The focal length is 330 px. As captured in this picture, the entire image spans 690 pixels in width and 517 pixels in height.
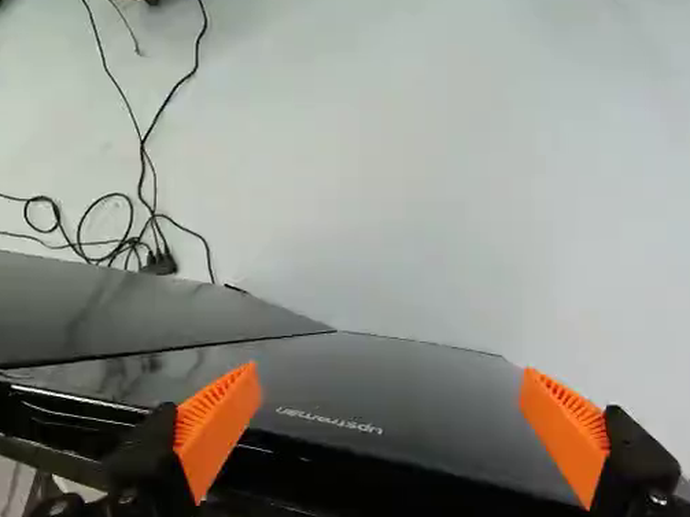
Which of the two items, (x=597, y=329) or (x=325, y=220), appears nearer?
(x=597, y=329)

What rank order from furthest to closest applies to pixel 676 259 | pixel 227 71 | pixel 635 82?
pixel 227 71, pixel 635 82, pixel 676 259

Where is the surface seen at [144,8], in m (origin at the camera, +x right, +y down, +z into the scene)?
(-0.721, -0.905, 1.412)

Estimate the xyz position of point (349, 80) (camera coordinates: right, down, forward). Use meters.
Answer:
(0.020, -0.552, 1.112)

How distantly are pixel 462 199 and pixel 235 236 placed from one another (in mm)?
724

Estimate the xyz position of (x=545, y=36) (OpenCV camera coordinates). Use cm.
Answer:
(58.1, -64.5, 95.3)

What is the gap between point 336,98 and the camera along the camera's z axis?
111.4 centimetres

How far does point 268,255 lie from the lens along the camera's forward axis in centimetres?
109.3

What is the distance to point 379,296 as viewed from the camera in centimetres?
96.4

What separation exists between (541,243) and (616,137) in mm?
355

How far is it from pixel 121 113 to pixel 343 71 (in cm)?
82.6

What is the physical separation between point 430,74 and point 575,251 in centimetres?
67.6

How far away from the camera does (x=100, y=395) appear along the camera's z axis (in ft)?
0.674

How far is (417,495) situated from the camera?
142 mm

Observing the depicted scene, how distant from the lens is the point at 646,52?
0.861 meters

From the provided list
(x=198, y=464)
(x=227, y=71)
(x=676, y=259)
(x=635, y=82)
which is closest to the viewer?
(x=198, y=464)

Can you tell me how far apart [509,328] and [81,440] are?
88.6cm

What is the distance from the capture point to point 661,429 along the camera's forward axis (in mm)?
676

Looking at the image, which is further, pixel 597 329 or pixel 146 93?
pixel 146 93

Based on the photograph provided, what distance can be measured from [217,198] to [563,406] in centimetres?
119.7

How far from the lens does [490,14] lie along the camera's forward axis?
3.326 ft

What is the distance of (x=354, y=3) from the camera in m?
1.155

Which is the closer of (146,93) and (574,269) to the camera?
(574,269)
